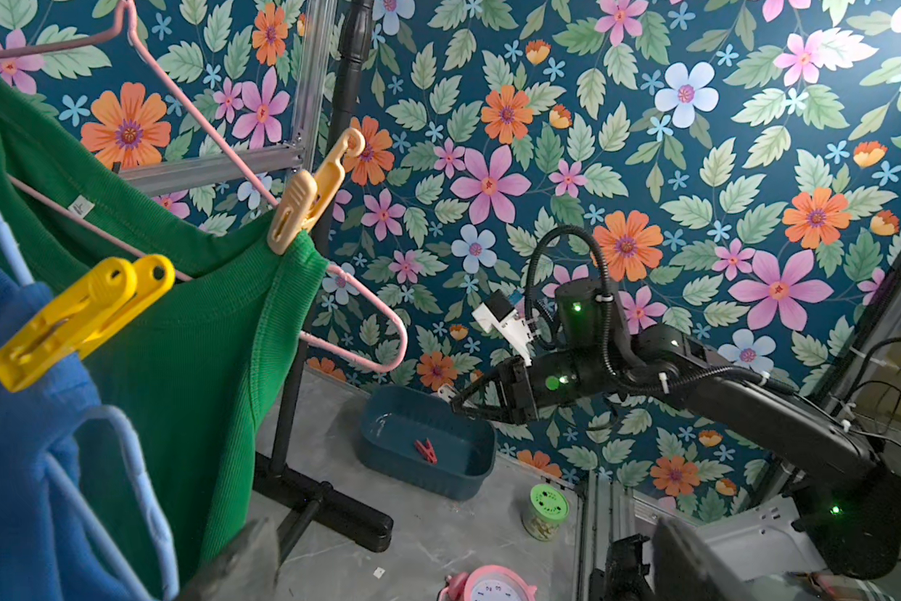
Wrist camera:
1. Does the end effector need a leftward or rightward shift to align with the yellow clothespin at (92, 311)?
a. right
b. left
b. left
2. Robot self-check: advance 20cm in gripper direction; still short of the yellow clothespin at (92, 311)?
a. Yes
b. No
b. No
